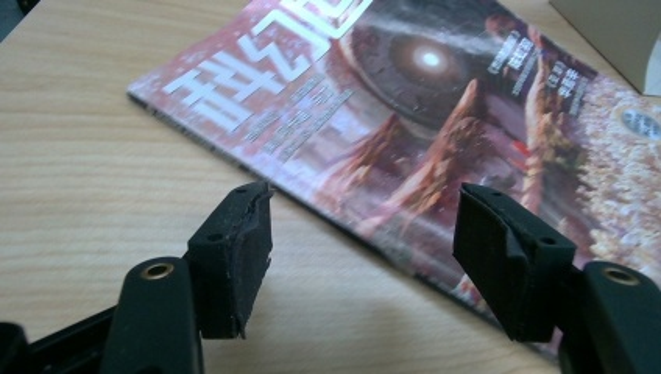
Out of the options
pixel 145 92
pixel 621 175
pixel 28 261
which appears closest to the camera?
pixel 28 261

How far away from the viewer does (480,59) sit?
216 mm

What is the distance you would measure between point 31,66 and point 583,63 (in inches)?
13.47

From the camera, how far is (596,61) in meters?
0.261

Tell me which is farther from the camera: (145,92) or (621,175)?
(621,175)

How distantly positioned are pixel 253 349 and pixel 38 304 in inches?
2.61

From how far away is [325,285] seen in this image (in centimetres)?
12.2

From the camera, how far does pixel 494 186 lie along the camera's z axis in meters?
0.160

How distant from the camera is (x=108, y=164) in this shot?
13.3 centimetres

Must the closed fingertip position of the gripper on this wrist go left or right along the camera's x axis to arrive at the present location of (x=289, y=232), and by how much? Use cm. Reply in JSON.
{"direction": "left", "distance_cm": 2.6}

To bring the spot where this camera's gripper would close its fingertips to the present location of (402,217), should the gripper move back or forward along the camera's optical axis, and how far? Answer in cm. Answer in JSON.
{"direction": "forward", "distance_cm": 2.6}

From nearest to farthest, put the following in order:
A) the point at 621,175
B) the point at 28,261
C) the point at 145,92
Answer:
the point at 28,261 → the point at 145,92 → the point at 621,175

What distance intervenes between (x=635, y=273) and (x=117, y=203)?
149 millimetres

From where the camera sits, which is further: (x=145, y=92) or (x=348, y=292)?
(x=145, y=92)

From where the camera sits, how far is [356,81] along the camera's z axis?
7.21 inches

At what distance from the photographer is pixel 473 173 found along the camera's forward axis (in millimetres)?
161

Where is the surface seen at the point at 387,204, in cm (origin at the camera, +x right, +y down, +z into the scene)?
(2.4, 0.7, 14.1)

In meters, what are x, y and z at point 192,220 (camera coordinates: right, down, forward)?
(-0.052, 0.012, 0.126)

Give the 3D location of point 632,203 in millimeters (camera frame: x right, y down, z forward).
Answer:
(154, 8, 172)

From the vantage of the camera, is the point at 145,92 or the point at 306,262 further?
the point at 145,92

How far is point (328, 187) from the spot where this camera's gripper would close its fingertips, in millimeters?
30

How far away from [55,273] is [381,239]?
0.363ft

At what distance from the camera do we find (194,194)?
0.133 m

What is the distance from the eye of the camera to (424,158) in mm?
160

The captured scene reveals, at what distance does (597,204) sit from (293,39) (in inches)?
7.11

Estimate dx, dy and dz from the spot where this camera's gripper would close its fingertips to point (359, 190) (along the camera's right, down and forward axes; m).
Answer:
(0.002, -0.006, 0.029)

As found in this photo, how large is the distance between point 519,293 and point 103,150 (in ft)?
0.499
